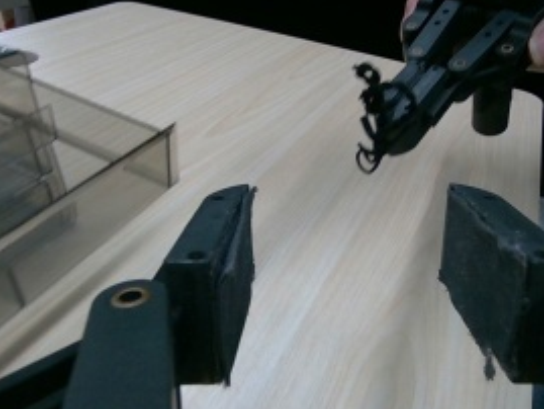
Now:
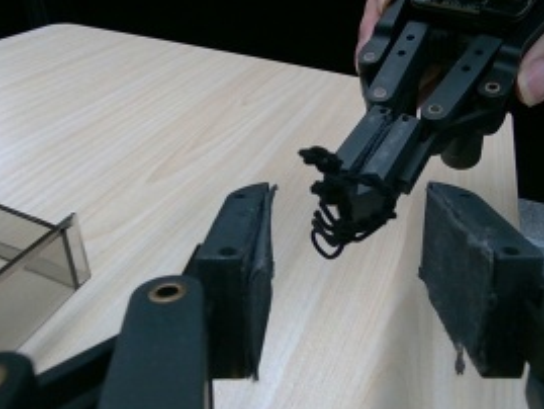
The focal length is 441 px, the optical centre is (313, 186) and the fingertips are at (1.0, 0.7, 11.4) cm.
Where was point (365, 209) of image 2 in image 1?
[397, 132]
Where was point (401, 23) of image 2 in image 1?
[439, 0]
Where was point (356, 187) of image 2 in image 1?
[393, 111]
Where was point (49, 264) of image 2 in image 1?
[146, 166]
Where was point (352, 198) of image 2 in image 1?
[388, 121]
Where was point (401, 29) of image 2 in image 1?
[439, 5]
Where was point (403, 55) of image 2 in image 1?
[438, 24]
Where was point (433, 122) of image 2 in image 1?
[457, 73]
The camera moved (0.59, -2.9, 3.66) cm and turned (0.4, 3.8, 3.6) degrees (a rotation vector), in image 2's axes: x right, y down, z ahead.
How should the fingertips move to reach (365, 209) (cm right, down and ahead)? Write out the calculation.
Same point in image 1: (397, 132)
Lens distortion: small
With the camera's turn undone = (397, 132) rotated by (-0.4, -3.8, -3.6) degrees = (364, 131)
Disparity in y = 131 - 209 = -78 px
Pixels from centre = 131 - 186 = -55 px
Depth = (focal length * move down - pixels from centre * move ahead) / disparity = (441 * (-2.9) - (-55) * 3.66) / (-78) = (-1278.9 - (-201.3)) / (-78) = -1077.6 / (-78) = 13.8 cm
Right of the camera = (x - centre x) * depth / focal length = (365 - 313) * 13.8 / 441 = 1.6 cm
Down from the camera = (y - centre y) * depth / focal length = (209 - 186) * 13.8 / 441 = 0.7 cm
From the fingertips = (right, down, depth) - fingertips = (1.6, 0.7, 13.8) - (1.0, 0.7, 11.4) = (0.6, 0.0, 2.4) cm
Would the fingertips close on that exact spot? no
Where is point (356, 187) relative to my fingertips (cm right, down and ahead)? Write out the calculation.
Same point in image 1: (393, 111)
Lens distortion: small
With the camera's turn undone = (393, 111) rotated by (-0.4, -3.8, -3.6) degrees = (358, 111)
Disparity in y = 111 - 187 = -76 px
Pixels from centre = 111 - 186 = -75 px
Depth = (focal length * move down - pixels from centre * move ahead) / disparity = (441 * (-2.9) - (-75) * 3.66) / (-76) = (-1278.9 - (-274.5)) / (-76) = -1004.4 / (-76) = 13.2 cm
Right of the camera = (x - centre x) * depth / focal length = (356 - 313) * 13.2 / 441 = 1.3 cm
Down from the camera = (y - centre y) * depth / focal length = (187 - 186) * 13.2 / 441 = 0.0 cm
From the fingertips = (right, down, depth) - fingertips = (1.3, 0.0, 13.2) - (1.0, 0.7, 11.4) = (0.3, -0.7, 1.8) cm
Would the fingertips close on that exact spot? no
